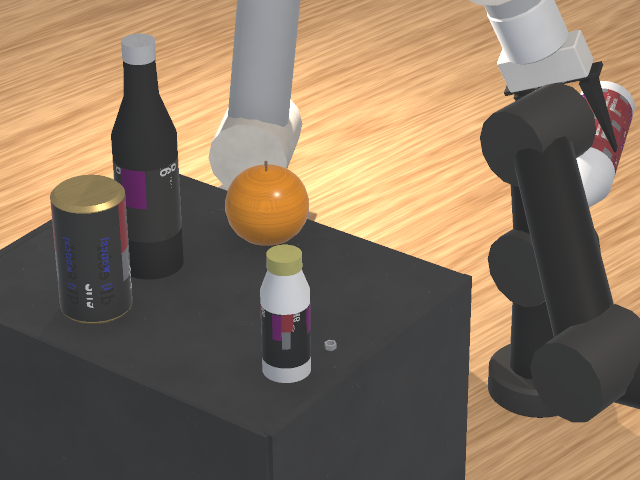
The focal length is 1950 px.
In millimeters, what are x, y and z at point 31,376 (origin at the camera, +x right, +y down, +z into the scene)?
(-261, 124, 1766)

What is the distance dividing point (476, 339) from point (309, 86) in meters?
0.674

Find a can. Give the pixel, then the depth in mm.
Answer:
(91, 248), 1713 mm

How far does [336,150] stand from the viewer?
2.564 meters

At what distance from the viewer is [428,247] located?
2346mm

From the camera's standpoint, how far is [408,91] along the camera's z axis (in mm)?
2714

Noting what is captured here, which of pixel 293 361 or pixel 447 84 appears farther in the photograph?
pixel 447 84

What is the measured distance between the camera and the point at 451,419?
187.6cm

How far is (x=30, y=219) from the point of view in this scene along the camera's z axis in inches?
95.04

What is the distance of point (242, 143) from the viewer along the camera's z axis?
2289 millimetres

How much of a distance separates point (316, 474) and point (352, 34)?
1.297 meters

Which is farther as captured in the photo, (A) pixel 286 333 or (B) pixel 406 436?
(B) pixel 406 436

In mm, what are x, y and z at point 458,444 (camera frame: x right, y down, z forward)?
(135, 200, 1906)

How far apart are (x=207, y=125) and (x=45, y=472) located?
35.42 inches

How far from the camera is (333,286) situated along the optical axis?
1810 millimetres

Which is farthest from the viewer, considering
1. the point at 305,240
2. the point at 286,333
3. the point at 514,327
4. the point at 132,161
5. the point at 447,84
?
the point at 447,84

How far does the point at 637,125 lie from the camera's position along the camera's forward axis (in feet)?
8.588

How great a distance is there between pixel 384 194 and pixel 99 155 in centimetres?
38.7
